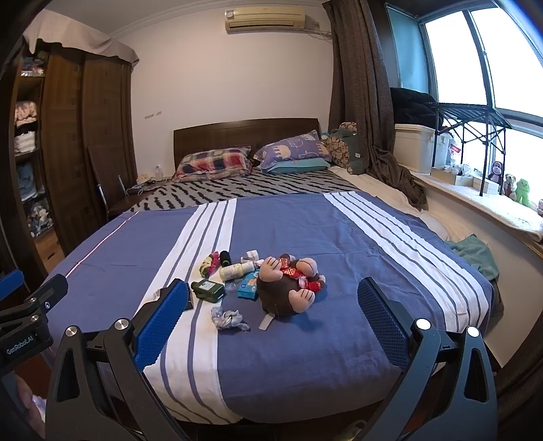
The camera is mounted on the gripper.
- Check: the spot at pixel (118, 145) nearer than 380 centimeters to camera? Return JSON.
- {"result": true}
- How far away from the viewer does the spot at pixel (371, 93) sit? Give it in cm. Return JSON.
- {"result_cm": 114.5}
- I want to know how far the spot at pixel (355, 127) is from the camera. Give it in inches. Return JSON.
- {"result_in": 62.7}
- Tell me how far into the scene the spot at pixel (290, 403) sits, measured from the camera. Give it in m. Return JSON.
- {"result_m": 0.250}
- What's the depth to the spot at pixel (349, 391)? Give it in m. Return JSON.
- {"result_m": 0.247}
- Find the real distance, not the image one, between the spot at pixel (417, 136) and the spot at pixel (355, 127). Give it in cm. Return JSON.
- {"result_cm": 68.7}
